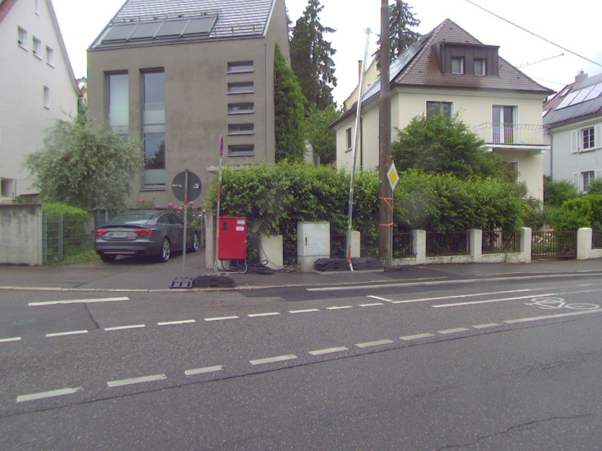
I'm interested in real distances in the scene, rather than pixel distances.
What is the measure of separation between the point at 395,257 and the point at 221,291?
21.4 ft

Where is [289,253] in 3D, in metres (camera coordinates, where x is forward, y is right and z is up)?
(11.64, -0.32, -0.69)

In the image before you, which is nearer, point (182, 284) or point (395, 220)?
point (182, 284)

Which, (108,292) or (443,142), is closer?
(108,292)

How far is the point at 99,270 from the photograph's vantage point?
10199 mm

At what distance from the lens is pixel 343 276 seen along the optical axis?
1046 cm

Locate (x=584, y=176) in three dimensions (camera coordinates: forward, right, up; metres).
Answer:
(34.17, 20.58, 3.41)

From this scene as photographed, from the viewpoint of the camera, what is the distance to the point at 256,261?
11.1 metres

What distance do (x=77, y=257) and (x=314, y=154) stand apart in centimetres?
3330

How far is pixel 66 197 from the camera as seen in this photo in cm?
1451

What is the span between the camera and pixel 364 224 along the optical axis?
42.3 feet

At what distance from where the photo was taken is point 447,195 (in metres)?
14.3

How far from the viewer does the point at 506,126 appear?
24457mm

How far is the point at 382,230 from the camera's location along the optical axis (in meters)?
12.7

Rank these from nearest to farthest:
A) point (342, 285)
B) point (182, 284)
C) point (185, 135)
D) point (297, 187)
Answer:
point (182, 284), point (342, 285), point (297, 187), point (185, 135)

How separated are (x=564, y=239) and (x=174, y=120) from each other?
53.3 ft

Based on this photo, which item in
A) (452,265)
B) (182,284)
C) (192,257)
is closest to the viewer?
(182,284)

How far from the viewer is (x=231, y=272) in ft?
34.4

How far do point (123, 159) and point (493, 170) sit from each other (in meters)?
14.5

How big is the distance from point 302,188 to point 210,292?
14.7 ft

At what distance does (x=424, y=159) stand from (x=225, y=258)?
10.5 meters

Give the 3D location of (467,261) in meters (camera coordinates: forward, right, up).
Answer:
(14.72, 5.25, -1.08)

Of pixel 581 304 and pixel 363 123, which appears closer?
pixel 581 304
